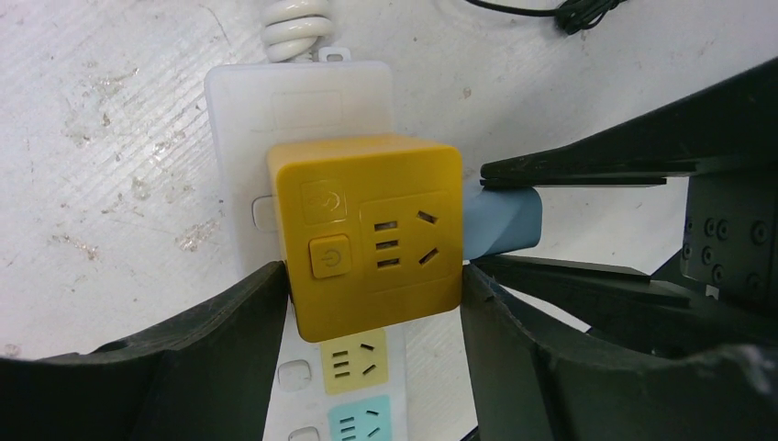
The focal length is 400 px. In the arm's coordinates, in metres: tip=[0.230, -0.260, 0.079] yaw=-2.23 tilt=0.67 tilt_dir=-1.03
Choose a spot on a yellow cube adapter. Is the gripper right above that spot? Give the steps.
Yellow cube adapter: at (372, 230)
Where the gripper would land: (373, 270)
Offset right in the image ≈ -0.005 m
Offset up in the image ≈ 0.021 m
Image right, in the arm's axes = (cos(yaw), sin(yaw)) = (cos(-2.23), sin(-2.23)) = (-0.612, -0.790)
Image up, in the arm's axes = (-sin(yaw), cos(yaw)) = (0.790, -0.612)
Move = offset right × image right + offset up × image up = -0.005 × (-0.612, -0.790) + 0.021 × (0.790, -0.612) = (0.020, -0.009) m
Goal = tip + move = (0.230, -0.260) + (0.020, -0.009) = (0.250, -0.269) m
Length of the move = √(0.020² + (-0.009)²) = 0.022 m
Lined up (within 0.02 m)? 0.022 ≥ 0.02, so no
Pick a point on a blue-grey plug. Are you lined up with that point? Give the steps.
Blue-grey plug: at (500, 220)
Where the gripper would land: (373, 270)
Offset right in the image ≈ 0.051 m
Offset up in the image ≈ 0.016 m
Image right, in the arm's axes = (cos(yaw), sin(yaw)) = (cos(-2.23), sin(-2.23)) = (-0.612, -0.790)
Image up, in the arm's axes = (-sin(yaw), cos(yaw)) = (0.790, -0.612)
Move = offset right × image right + offset up × image up = 0.051 × (-0.612, -0.790) + 0.016 × (0.790, -0.612) = (-0.019, -0.050) m
Goal = tip + move = (0.230, -0.260) + (-0.019, -0.050) = (0.211, -0.310) m
Length of the move = √((-0.019)² + (-0.050)²) = 0.053 m
Lined up (within 0.02 m)? 0.053 ≥ 0.02, so no
